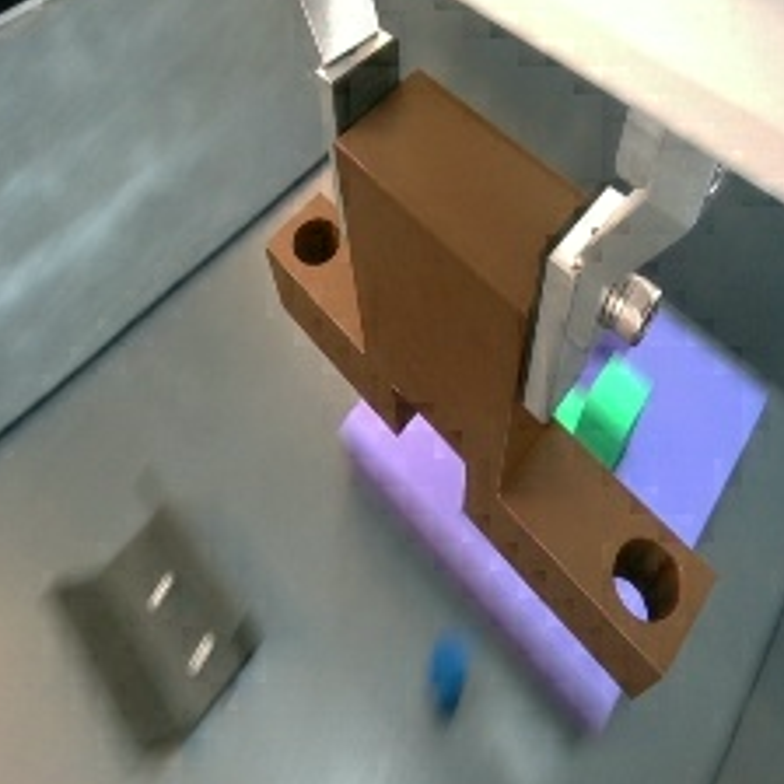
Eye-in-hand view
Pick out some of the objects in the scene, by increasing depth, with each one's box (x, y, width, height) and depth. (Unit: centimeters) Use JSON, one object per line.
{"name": "gray metal bracket", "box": [525, 112, 196, 312], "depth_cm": 10.6}
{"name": "gray metal bracket", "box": [52, 511, 207, 238], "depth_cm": 38.8}
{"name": "purple bar", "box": [340, 312, 426, 420], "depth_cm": 40.7}

